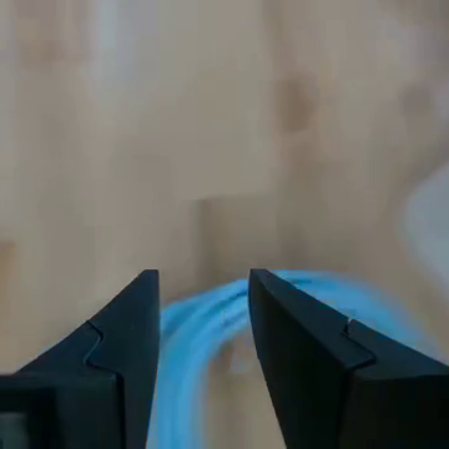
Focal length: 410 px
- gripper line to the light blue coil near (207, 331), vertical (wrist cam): 1.9 in down
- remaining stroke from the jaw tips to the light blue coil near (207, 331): 2.0 in
